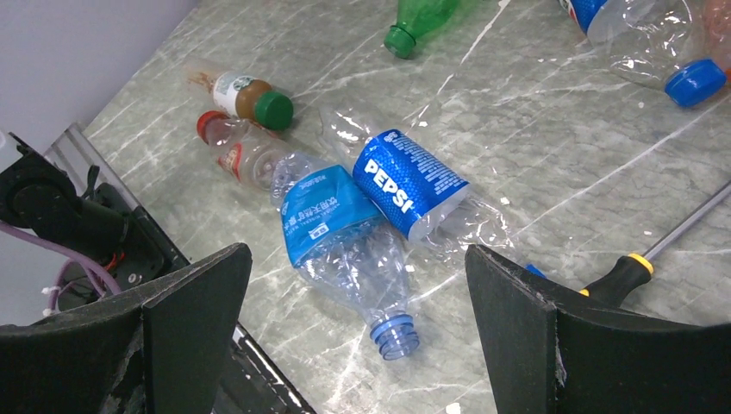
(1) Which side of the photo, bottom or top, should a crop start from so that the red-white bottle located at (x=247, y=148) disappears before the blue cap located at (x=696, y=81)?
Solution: Bottom
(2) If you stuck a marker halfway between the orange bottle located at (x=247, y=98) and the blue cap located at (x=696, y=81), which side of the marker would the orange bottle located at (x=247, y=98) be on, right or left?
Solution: Left
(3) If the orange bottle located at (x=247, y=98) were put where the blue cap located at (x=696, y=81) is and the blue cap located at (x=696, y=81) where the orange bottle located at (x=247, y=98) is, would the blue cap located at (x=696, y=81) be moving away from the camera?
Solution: Yes
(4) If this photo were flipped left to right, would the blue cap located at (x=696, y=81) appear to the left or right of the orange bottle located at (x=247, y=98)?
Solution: Left
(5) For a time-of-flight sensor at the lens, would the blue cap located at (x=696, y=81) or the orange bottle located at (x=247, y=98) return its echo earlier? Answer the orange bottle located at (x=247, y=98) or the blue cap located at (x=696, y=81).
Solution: The blue cap
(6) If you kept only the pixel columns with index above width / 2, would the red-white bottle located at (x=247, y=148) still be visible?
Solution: No
